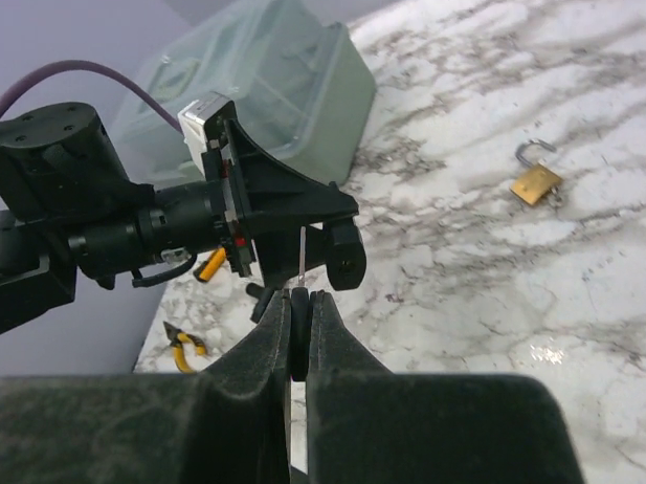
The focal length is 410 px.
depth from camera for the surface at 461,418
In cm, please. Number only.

3.0

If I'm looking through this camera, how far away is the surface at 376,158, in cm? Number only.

57.4

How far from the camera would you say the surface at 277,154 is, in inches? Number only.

20.4

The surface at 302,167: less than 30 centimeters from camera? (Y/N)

N

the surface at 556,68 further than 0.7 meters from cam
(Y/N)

N

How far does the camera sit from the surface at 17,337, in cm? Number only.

68.9

